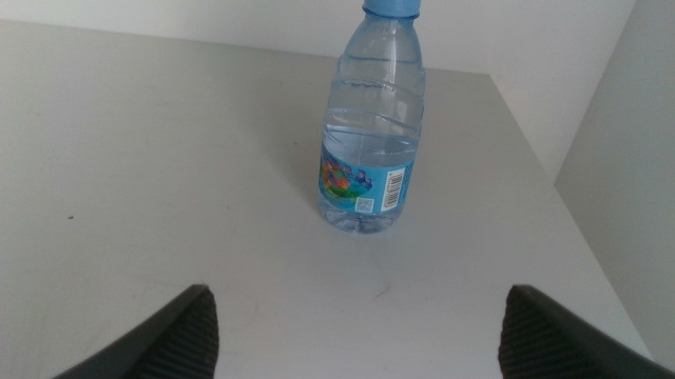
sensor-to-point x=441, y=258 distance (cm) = 33
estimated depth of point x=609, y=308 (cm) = 31
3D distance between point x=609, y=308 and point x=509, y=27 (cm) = 38
